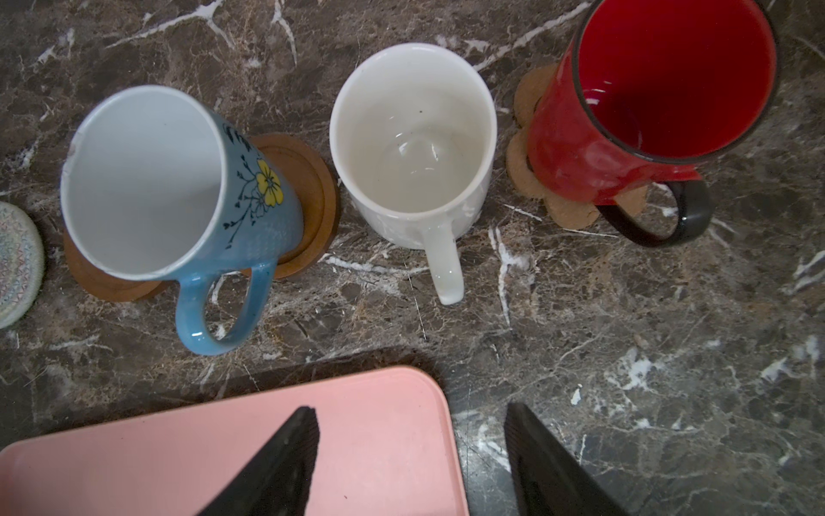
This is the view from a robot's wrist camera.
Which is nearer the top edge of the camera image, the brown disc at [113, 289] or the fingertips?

the brown disc at [113, 289]

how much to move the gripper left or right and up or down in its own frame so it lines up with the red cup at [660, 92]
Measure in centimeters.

right by 15.6 cm, then up by 9.2 cm

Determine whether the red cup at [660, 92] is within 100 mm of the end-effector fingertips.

no

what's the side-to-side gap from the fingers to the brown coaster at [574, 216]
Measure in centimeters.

right by 12.2 cm

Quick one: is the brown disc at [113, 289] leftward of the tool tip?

yes

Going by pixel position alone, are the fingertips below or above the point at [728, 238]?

below

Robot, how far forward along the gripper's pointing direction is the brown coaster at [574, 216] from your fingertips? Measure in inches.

around 5.6 in

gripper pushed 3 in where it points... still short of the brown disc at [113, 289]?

yes

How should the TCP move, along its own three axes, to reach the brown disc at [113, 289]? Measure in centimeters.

left by 24.6 cm, then down by 4.3 cm, then forward by 14.4 cm

